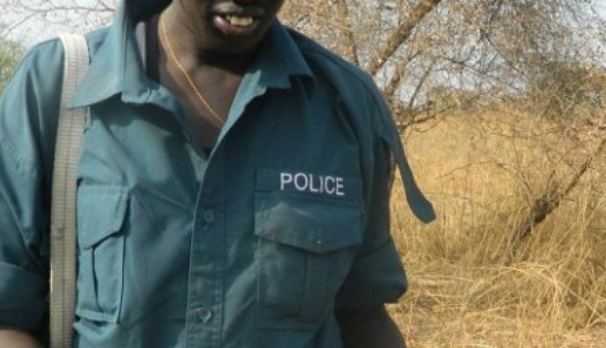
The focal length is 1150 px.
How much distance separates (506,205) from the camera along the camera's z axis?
6.07m

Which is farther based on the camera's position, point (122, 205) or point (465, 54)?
point (465, 54)

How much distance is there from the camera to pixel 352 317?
172cm

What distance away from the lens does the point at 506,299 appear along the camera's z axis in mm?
5099

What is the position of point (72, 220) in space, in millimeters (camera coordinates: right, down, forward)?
(-297, 60, 1468)

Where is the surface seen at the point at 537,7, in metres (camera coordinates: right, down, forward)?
(1.23, -0.87, 6.02)

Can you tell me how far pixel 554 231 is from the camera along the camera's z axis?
19.2 ft

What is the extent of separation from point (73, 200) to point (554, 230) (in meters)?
4.69

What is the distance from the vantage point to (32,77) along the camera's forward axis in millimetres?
1468

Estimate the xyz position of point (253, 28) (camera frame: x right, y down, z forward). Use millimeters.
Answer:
(-66, -194, 1525)

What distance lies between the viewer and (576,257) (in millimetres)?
5515

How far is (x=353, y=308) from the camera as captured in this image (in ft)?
5.60

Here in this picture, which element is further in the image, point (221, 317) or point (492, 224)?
point (492, 224)

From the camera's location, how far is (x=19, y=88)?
147 centimetres

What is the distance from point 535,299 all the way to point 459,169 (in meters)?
1.40

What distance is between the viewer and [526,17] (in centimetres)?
595

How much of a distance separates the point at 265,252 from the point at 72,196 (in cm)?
26

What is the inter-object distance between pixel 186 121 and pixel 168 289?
0.22 m

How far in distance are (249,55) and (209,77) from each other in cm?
7

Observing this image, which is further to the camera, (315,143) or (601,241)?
(601,241)

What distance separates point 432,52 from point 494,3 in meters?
0.43
